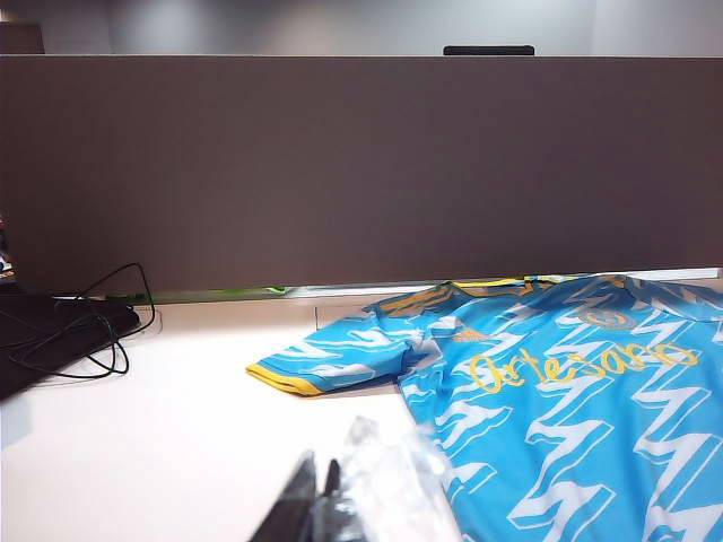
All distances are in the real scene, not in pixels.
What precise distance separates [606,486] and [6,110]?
77.9 cm

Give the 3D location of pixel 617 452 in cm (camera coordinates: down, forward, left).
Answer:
(14.6, 41.9, -20.0)

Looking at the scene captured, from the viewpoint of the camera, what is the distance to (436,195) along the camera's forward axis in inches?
29.80

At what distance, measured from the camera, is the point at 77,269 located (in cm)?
74.6

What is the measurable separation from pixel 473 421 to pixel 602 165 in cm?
49.0

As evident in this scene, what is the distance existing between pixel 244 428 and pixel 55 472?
0.484 ft

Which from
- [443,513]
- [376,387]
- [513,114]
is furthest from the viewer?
[513,114]

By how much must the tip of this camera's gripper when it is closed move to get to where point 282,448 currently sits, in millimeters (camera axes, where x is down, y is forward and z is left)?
(111, 338, 65)

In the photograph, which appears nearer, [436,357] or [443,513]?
[443,513]

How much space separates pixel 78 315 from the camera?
679 mm

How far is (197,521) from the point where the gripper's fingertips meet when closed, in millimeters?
317

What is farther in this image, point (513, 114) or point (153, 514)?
point (513, 114)

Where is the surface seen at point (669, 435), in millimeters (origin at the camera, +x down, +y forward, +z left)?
(140, 442, -256)

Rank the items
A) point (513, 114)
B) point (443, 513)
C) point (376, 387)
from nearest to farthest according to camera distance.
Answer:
1. point (443, 513)
2. point (376, 387)
3. point (513, 114)

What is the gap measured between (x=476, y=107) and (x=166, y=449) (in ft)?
1.851

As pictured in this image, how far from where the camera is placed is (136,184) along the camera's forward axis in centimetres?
70.5

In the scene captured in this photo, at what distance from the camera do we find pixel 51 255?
73.4cm

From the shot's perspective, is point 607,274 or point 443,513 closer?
point 443,513

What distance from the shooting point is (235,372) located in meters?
0.560

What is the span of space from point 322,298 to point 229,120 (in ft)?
0.925

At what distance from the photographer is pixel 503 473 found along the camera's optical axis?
1.309 ft

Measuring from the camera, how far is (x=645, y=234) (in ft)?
2.697

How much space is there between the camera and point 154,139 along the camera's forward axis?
68.3 centimetres

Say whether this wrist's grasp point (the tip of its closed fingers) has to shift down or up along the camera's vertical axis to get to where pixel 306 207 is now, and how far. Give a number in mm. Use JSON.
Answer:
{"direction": "up", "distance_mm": 133}

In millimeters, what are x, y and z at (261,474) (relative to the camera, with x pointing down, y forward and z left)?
(159, 403, 86)

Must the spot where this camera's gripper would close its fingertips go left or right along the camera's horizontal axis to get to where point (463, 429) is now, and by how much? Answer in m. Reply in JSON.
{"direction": "right", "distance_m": 0.091}

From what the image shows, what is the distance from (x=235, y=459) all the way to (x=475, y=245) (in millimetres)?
505
